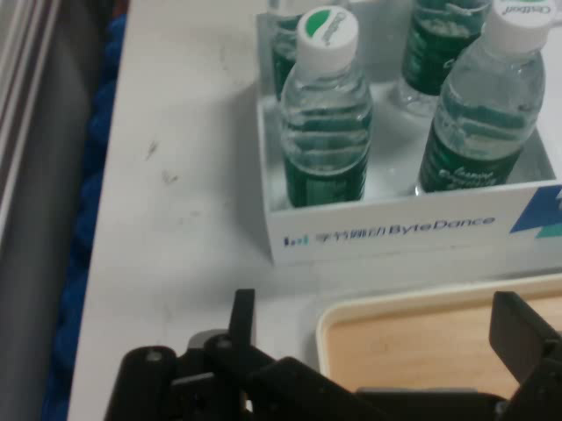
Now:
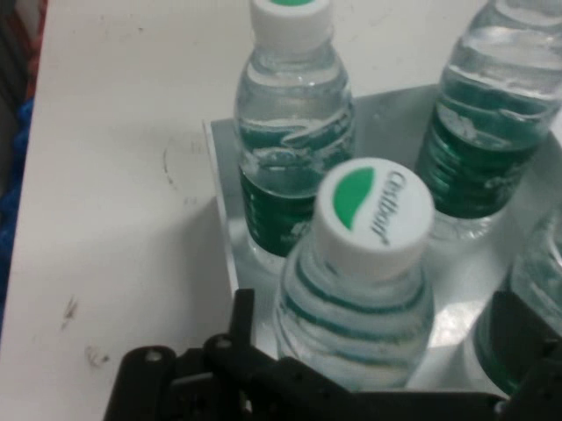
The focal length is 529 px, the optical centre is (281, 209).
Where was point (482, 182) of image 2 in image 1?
[441, 63]
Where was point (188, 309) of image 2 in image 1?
[231, 152]
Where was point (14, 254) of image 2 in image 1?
[114, 111]
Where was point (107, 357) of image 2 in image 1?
[176, 177]
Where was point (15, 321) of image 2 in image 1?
[115, 152]
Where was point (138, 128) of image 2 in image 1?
[203, 29]
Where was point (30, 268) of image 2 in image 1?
[125, 121]
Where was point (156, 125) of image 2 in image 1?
[216, 27]
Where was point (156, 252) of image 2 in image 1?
[212, 115]
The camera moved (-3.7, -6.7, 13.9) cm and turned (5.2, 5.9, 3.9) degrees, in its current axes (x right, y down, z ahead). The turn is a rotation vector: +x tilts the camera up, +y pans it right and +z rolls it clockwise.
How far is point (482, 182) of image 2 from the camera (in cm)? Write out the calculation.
Match in image 1: (441, 63)
Lens distortion: small
Without the rotation = (441, 63) rotated by (-5.2, -5.9, -3.9) degrees = (372, 108)
Disparity in x = 372 − 482 = -110 px
Pixels from centre = 372 − 281 = 91 px
Depth = (focal length × move right − pixels from centre × move ahead) ÷ disparity = (529 × (-3.7) − 91 × 13.9) ÷ (-110) = (-1957.3 − 1264.9) ÷ (-110) = -3222.2 ÷ (-110) = 29.3 cm
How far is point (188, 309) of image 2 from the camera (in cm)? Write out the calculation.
Match in image 1: (231, 152)
Lens distortion: small
Without the rotation = (231, 152) rotated by (-5.2, -5.9, -3.9) degrees = (174, 205)
Disparity in y = 205 − 309 = -104 px
Pixels from centre = 205 − 209 = -4 px
Depth = (focal length × move down − pixels from centre × move ahead) ÷ disparity = (529 × (-6.7) − (-4) × 13.9) ÷ (-104) = (-3544.3 − (-55.6)) ÷ (-104) = -3488.7 ÷ (-104) = 33.5 cm
